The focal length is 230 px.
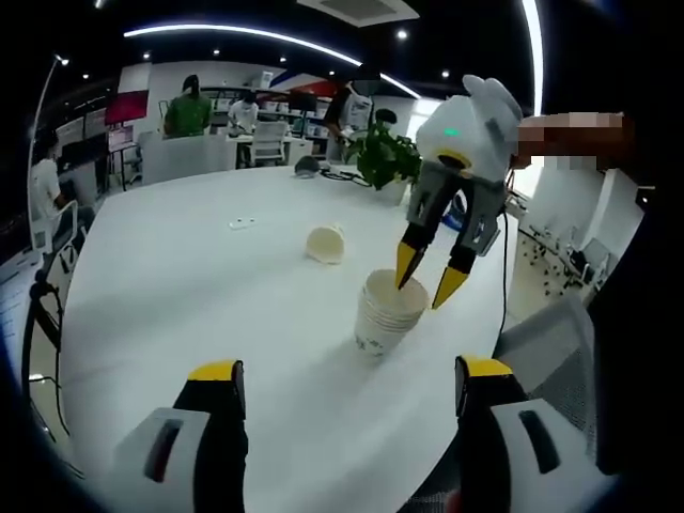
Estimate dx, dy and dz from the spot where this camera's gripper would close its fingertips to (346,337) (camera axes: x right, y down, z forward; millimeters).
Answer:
(2, 64, 176)

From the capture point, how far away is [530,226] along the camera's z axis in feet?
12.817

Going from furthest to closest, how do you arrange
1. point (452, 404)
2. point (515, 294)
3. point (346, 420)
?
point (515, 294)
point (452, 404)
point (346, 420)

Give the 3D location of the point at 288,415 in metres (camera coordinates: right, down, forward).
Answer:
(-0.063, 0.170, 0.190)

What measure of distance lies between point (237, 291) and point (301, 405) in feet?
0.676

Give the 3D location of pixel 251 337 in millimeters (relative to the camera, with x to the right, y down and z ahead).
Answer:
(-126, 108, 266)

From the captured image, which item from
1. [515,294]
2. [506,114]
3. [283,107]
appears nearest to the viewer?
[506,114]

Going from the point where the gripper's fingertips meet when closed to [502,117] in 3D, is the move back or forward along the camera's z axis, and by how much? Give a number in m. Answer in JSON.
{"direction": "back", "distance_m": 0.020}

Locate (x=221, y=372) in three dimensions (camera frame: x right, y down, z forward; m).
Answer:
(-0.057, 0.053, 0.081)

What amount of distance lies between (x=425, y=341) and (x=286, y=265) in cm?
27.7

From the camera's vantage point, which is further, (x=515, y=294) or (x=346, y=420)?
(x=515, y=294)

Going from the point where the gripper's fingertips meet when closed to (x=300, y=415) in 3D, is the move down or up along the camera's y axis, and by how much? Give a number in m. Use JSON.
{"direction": "down", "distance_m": 0.121}

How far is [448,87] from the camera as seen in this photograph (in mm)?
3768

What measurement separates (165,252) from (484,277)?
764 millimetres

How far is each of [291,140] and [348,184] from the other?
234.2cm

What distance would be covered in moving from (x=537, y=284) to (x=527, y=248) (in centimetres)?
168.6

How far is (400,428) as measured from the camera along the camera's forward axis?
19.5 centimetres

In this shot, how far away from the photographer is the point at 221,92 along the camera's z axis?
10.584 feet

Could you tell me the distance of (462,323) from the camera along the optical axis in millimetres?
361

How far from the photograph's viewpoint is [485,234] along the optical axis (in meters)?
0.169

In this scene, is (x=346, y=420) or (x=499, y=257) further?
(x=499, y=257)

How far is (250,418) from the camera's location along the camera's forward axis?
17.5cm

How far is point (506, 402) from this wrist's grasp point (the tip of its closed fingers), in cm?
9.3

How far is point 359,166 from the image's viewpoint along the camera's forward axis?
0.880 meters

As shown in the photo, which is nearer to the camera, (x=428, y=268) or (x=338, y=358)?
(x=338, y=358)

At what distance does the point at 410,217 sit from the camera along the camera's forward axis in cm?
21.7

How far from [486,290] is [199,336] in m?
0.584
